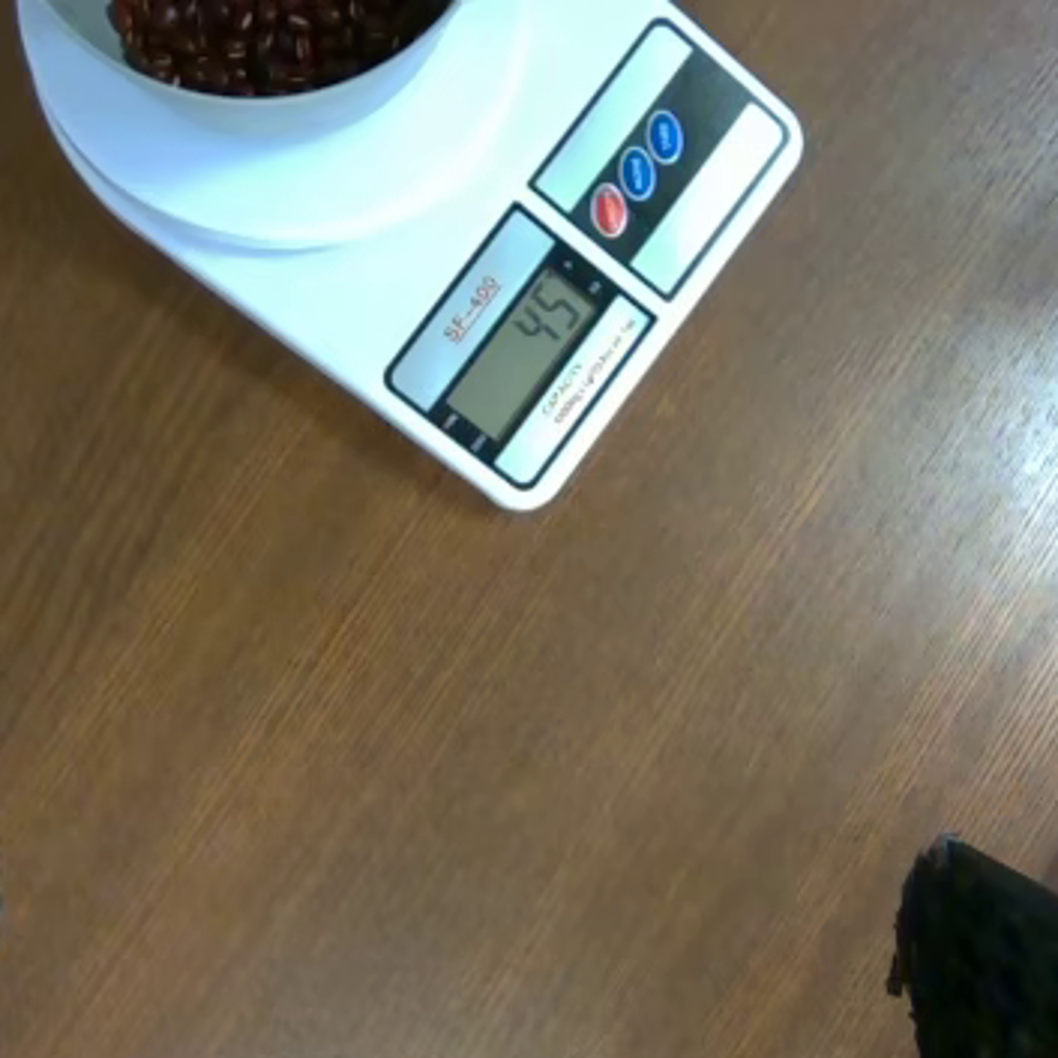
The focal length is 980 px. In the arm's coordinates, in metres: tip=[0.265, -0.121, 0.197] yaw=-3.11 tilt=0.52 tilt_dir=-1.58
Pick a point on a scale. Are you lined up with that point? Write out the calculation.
Scale: pixel (472, 241)
Spot straight below the gripper: (444, 691)
Gap right in the image ≈ 0.007 m
Gap up in the image ≈ 0.134 m
Image right, in the arm's axes = (cos(yaw), sin(yaw)) = (cos(-3.11), sin(-3.11)) = (-1.000, -0.032)
Image up, in the arm's axes = (-sin(yaw), cos(yaw)) = (0.032, -1.000)
Move = gap right · image right + gap up · image up = 0.007 · (-1.000, -0.032) + 0.134 · (0.032, -1.000) = (-0.003, -0.134) m
Goal = tip + move = (0.265, -0.121) + (-0.003, -0.134) = (0.262, -0.255) m
Length of the move = √((-0.003)² + (-0.134)²) = 0.134 m
Lined up (within 0.02 m)? 0.134 ≥ 0.02, so no
